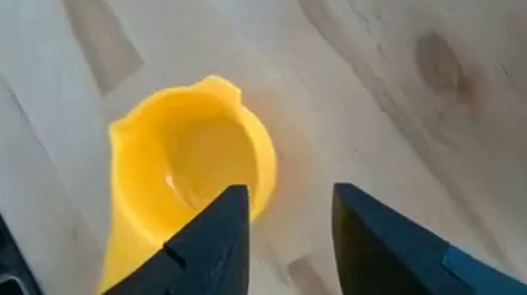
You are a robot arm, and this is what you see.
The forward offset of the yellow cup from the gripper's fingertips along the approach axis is 0.129 metres.
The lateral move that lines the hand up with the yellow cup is 0.040 metres left.
